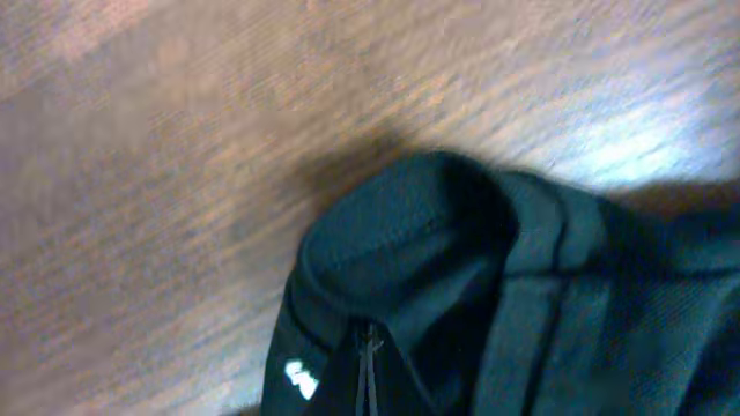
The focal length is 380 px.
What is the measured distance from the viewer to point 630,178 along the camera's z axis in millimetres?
107

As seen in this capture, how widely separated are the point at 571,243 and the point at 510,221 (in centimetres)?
1.7

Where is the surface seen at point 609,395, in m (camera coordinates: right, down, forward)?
(0.061, 0.047, 0.094)

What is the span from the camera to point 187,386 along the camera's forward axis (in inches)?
4.54

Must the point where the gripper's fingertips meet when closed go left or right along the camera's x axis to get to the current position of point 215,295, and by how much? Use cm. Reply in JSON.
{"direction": "left", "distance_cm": 4.5}

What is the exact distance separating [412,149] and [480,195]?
22mm

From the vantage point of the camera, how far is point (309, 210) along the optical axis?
0.107 metres

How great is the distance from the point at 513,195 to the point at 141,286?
10.8 centimetres

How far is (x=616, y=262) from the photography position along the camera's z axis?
96mm

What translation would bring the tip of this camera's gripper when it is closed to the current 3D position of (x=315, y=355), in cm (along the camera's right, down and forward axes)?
(-1.5, 0.8, 1.2)

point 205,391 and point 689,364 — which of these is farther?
point 205,391

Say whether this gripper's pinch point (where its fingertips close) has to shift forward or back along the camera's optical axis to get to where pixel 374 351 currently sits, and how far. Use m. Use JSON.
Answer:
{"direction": "back", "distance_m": 0.019}

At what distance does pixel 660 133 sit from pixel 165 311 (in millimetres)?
152

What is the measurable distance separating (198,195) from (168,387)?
0.062 metres

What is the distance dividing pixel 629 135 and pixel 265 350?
0.405ft

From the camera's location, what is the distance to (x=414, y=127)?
10.3 cm

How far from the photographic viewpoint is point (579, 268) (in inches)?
3.86

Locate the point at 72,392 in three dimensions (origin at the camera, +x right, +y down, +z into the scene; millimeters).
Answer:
(-93, 57, 115)

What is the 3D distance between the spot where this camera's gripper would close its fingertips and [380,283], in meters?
0.017

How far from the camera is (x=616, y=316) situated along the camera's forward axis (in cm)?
9.4

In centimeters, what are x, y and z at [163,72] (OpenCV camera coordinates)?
(-5.6, -3.7, 10.0)

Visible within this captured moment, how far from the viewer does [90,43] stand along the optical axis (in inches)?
3.86

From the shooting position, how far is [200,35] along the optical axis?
9.8 centimetres
